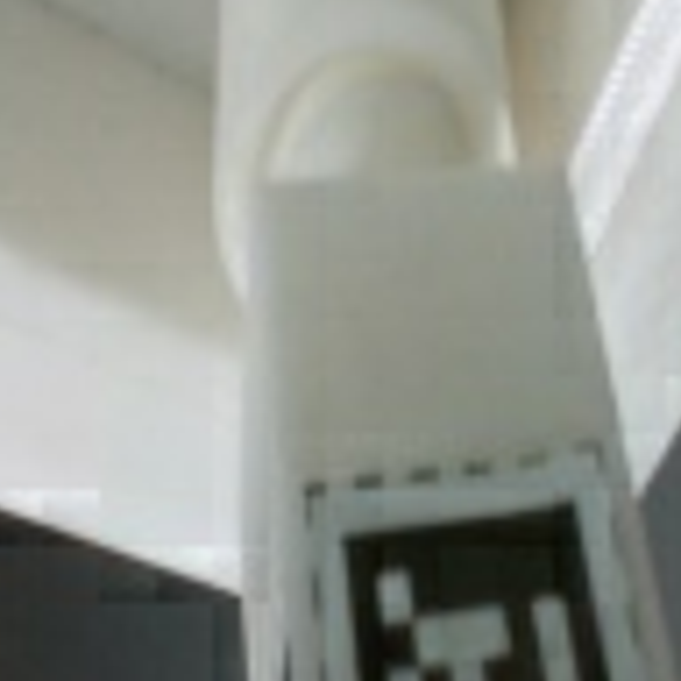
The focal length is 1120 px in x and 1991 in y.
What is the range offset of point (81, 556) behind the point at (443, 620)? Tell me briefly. Point (81, 556) sits 11.2 cm further back.
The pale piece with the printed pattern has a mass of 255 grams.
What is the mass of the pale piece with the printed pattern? 255 grams
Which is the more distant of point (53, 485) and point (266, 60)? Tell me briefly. The farther one is point (53, 485).
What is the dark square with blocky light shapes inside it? It is a printed square marker of the kind that cameras can read.
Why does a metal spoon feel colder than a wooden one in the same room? Metal conducts heat away from your hand faster than wood does.
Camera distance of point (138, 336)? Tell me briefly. I'd say 13.3 cm.
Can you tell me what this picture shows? It is a blurry close-up of pale, plain-looking parts, including a rounded piece and a flat-faced piece with a black-and-white printed marker.
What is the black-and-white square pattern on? It is on the flat face of a pale, block-like piece.
